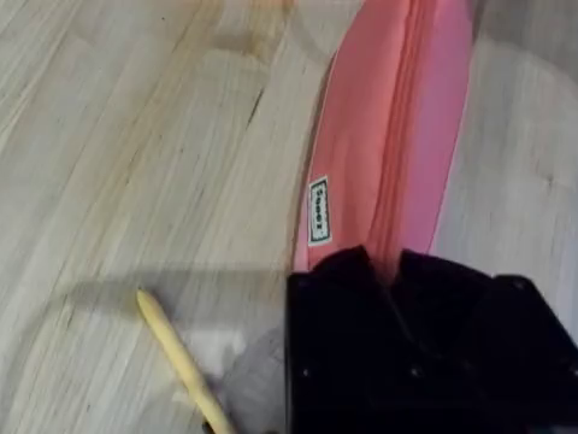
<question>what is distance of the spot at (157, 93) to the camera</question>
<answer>~29.1 cm</answer>
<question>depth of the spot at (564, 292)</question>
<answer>~29.3 cm</answer>
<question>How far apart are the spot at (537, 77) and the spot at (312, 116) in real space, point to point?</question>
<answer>~17.5 cm</answer>
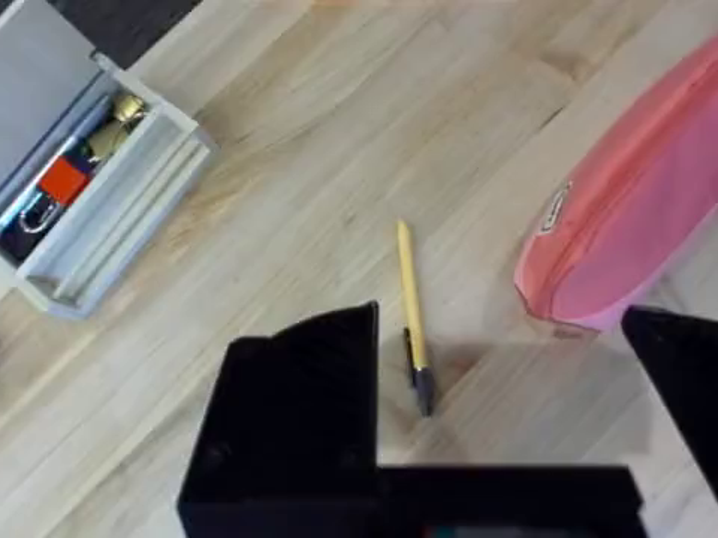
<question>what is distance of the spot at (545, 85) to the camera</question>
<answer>~42.6 cm</answer>
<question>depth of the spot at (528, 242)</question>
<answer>~38.6 cm</answer>
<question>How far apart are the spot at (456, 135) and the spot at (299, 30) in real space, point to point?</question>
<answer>~17.4 cm</answer>
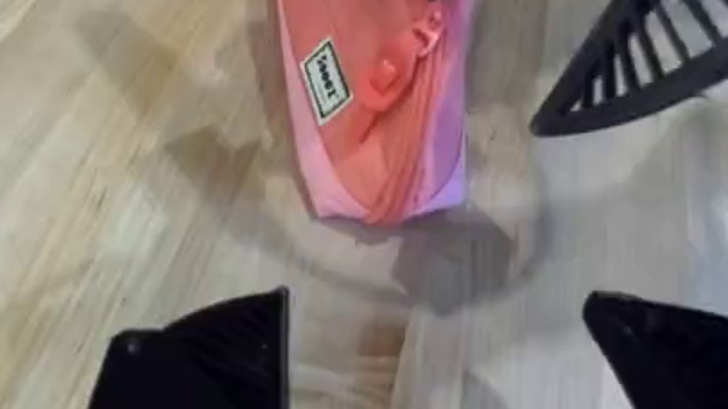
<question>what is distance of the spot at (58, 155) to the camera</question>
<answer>~28.5 cm</answer>
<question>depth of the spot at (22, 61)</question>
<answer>~30.9 cm</answer>
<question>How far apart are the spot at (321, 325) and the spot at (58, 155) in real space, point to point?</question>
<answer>~14.2 cm</answer>
